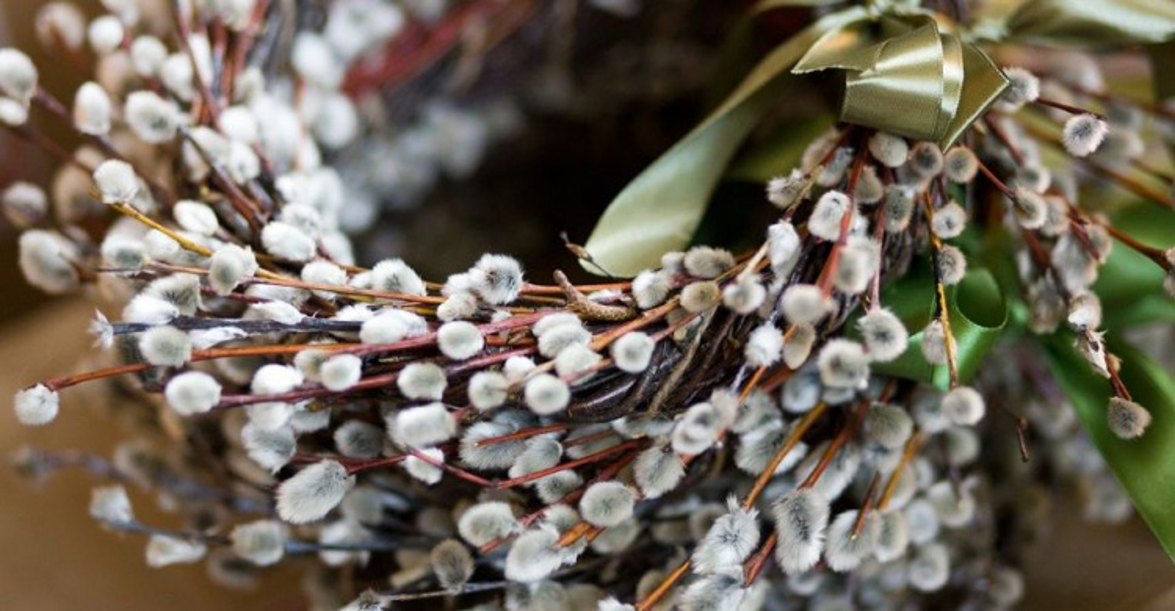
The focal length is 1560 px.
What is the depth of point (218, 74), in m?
0.449
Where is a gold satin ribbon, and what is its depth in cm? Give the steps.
Position in the image: (907, 75)
Edge pixels: (809, 50), (998, 96)
Span in the image = sqrt((998 - 809)**2 + (96 - 50)**2) = 195 px
Actual span ~ 4.9 cm
Distance from the camera = focal length * actual span / span in the image = 1560 * 4.9 / 195 = 39.2 cm
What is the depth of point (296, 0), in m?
0.495
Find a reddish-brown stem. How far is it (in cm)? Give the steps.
Position in the image: (571, 464)
Edge pixels: (497, 488), (647, 441)
Span in the image = sqrt((647 - 497)**2 + (488 - 441)**2) = 157 px
Actual span ~ 4.0 cm
Distance from the camera = focal length * actual span / span in the image = 1560 * 4.0 / 157 = 39.7 cm
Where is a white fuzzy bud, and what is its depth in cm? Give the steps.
Position in the image: (799, 530)
Edge pixels: (793, 574), (804, 489)
Span in the image = sqrt((804 - 793)**2 + (574 - 489)**2) = 86 px
Actual span ~ 2.1 cm
Distance from the camera = focal length * actual span / span in the image = 1560 * 2.1 / 86 = 38.1 cm
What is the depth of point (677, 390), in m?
0.387
